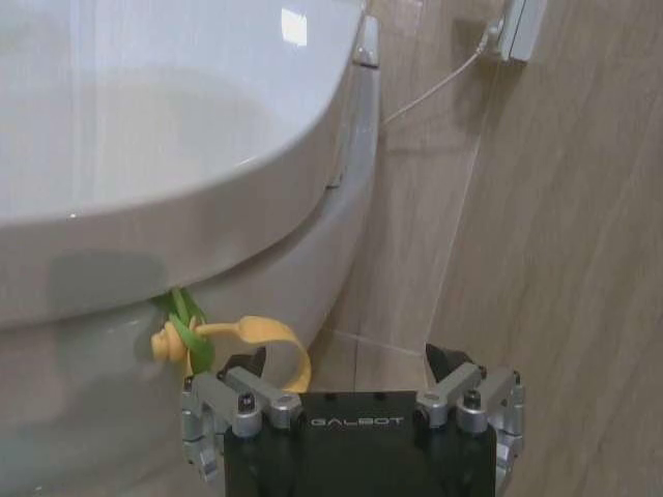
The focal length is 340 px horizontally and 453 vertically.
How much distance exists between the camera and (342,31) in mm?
396

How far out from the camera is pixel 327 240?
331 mm

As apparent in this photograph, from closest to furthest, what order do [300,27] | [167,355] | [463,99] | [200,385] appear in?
[200,385] < [167,355] < [300,27] < [463,99]

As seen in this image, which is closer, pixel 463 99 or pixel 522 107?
pixel 522 107

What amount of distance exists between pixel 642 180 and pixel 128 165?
1.426 feet

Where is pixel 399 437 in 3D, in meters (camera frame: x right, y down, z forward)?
(0.023, 0.049, 0.118)

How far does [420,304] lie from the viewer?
2.792ft

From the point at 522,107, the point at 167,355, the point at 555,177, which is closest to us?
the point at 167,355

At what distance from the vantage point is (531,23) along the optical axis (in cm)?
58.3

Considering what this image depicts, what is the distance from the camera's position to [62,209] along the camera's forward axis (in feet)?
0.462

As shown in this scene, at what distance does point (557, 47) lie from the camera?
51.8cm

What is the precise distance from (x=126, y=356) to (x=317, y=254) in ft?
0.563

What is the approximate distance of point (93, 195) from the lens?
15.2cm

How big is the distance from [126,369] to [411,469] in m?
0.143

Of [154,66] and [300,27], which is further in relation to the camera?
[300,27]

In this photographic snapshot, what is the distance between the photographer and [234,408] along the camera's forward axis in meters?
0.120

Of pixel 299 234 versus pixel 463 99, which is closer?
pixel 299 234

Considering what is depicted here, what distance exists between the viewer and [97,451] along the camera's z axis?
0.575 feet

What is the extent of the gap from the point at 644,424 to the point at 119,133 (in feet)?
1.428

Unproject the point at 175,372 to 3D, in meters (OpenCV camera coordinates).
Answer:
(-0.088, 0.050, 0.184)

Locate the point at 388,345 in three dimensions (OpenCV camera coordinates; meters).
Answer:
(0.143, 0.184, 0.888)

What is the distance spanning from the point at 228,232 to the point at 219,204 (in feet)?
0.050

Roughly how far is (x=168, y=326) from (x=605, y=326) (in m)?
0.403
